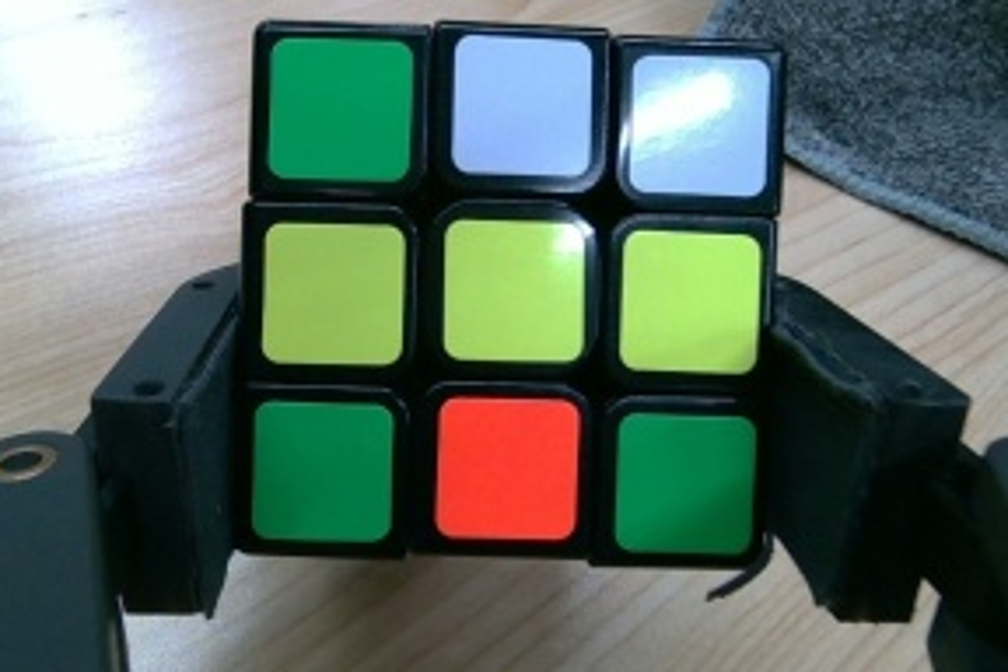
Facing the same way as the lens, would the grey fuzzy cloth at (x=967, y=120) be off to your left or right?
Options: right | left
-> right
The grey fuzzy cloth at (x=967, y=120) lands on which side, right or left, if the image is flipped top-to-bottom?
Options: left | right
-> right
